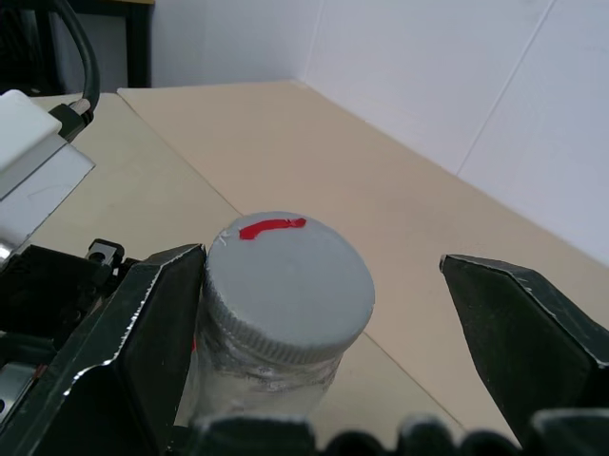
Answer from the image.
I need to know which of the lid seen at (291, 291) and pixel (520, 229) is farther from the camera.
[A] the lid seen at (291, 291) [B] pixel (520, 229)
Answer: [B]
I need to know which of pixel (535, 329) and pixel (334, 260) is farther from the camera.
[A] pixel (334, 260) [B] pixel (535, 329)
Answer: [A]
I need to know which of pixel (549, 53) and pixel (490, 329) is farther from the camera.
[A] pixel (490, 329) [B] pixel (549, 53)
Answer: [B]
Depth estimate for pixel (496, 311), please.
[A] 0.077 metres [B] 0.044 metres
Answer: [A]
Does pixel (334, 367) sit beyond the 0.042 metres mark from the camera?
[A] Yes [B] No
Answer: [A]
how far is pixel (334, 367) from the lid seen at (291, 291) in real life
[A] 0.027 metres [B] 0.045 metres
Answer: [A]
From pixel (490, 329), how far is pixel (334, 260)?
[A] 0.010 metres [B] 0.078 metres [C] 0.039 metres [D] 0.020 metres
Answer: [C]
